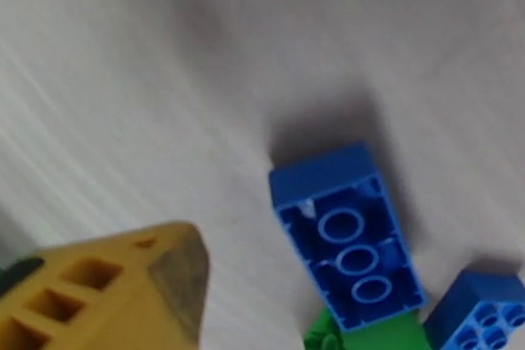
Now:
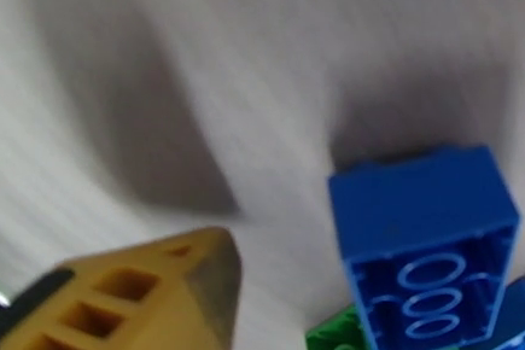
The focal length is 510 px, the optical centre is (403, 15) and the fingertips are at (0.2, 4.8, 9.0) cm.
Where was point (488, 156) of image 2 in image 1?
[363, 147]
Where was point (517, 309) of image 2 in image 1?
[464, 293]
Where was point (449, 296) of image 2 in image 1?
[368, 253]
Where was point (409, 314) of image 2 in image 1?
[346, 273]
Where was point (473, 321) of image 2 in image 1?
[405, 285]
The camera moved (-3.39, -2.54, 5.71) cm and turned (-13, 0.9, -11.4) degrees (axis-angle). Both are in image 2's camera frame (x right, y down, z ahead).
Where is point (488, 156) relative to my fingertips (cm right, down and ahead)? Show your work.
In image 1: (363, 147)
Lens distortion: small
Without the rotation = (363, 147) rotated by (13, -0.9, 11.4) degrees = (343, 18)
Parallax in x = 343 - 488 = -145 px
Pixels from centre = 343 - 403 = -60 px
Depth = (focal length × move right - pixels from centre × move ahead) / parallax = (510 × (-3.39) - (-60) × 5.71) / (-145) = (-1728.9 - (-342.6)) / (-145) = -1386.3 / (-145) = 9.6 cm
Right of the camera = (x - centre x) × depth / focal length = (488 - 403) × 9.6 / 510 = 1.6 cm
Down from the camera = (y - centre y) × depth / focal length = (156 - 15) × 9.6 / 510 = 2.7 cm
Offset = (right, down, depth) - fingertips = (1.6, 2.7, 9.6) - (0.2, 4.8, 9.0) = (1.4, -2.1, 0.6) cm
Between the fingers? maybe
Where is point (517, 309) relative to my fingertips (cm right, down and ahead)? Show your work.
In image 1: (464, 293)
Lens distortion: small
Without the rotation = (464, 293) rotated by (13, -0.9, 11.4) degrees = (411, 163)
Parallax in y = 163 - 309 = -146 px
Pixels from centre = 163 - 15 = 148 px
Depth = (focal length × move down - pixels from centre × move ahead) / parallax = (510 × (-2.54) - 148 × 5.71) / (-146) = (-1295.4 - 845.08) / (-146) = -2140.48 / (-146) = 14.7 cm
Right of the camera ≈ 3.9 cm
Down from the camera ≈ 10.0 cm
Offset = (right, down, depth) - fingertips = (3.9, 10.0, 14.7) - (0.2, 4.8, 9.0) = (3.7, 5.2, 5.7) cm
Between the fingers? no
